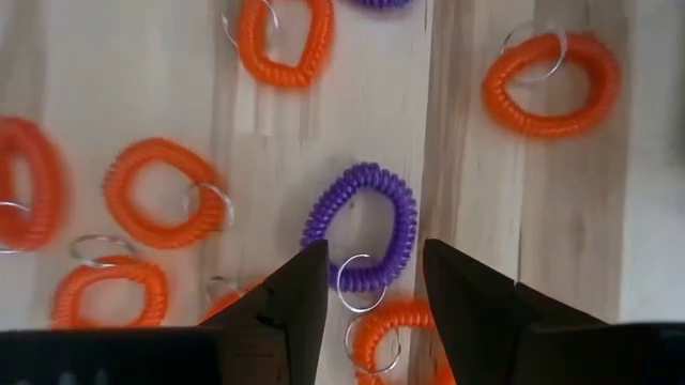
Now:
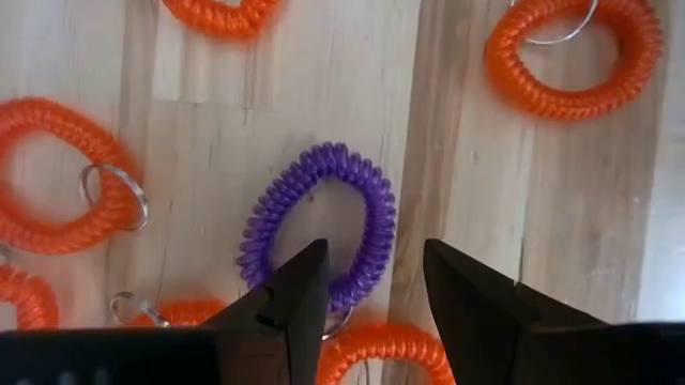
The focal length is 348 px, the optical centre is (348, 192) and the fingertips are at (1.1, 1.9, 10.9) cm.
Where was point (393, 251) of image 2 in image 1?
[416, 243]
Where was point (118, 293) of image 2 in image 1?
[213, 277]
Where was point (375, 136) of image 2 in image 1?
[399, 154]
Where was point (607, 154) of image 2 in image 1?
[585, 163]
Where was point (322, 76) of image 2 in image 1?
[358, 111]
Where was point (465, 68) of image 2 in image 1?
[468, 100]
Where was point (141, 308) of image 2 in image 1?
[231, 287]
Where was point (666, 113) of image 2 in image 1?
[633, 130]
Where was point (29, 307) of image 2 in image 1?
[153, 287]
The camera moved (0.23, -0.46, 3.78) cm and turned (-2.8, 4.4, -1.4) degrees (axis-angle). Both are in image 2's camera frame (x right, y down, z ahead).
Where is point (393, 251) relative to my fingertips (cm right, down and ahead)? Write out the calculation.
Same point in image 1: (416, 243)
Lens distortion: small
With the camera's turn undone = (416, 243) rotated by (2.8, -4.4, 1.4) degrees = (387, 227)
Parallax in y = 227 - 251 = -24 px
Pixels from centre = 227 - 192 = 35 px
Depth = (focal length × move down - pixels from centre × move ahead) / parallax = (348 × (-0.46) - 35 × 3.78) / (-24) = (-160.08 - 132.3) / (-24) = -292.38 / (-24) = 12.2 cm
Right of the camera = (x - centre x) × depth / focal length = (393 - 348) × 12.2 / 348 = 1.6 cm
Down from the camera = (y - centre y) × depth / focal length = (251 - 192) × 12.2 / 348 = 2.1 cm
Offset = (right, down, depth) - fingertips = (1.6, 2.1, 12.2) - (1.1, 1.9, 10.9) = (0.5, 0.2, 1.3) cm
Between the fingers? maybe
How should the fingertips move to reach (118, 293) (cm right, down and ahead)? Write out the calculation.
Same point in image 1: (213, 277)
Lens distortion: small
With the camera's turn undone = (213, 277) rotated by (2.8, -4.4, 1.4) degrees = (181, 258)
Parallax in x = 181 - 118 = 63 px
Pixels from centre = 181 - 348 = -167 px
Depth = (focal length × move right - pixels from centre × move ahead) / parallax = (348 × 0.23 - (-167) × 3.78) / 63 = (80.04 - (-631.26)) / 63 = 711.3 / 63 = 11.3 cm
Right of the camera = (x - centre x) × depth / focal length = (118 - 348) × 11.3 / 348 = -7.5 cm
Down from the camera = (y - centre y) × depth / focal length = (293 - 192) × 11.3 / 348 = 3.3 cm
Offset = (right, down, depth) - fingertips = (-7.5, 3.3, 11.3) - (1.1, 1.9, 10.9) = (-8.6, 1.4, 0.4) cm
Between the fingers? no
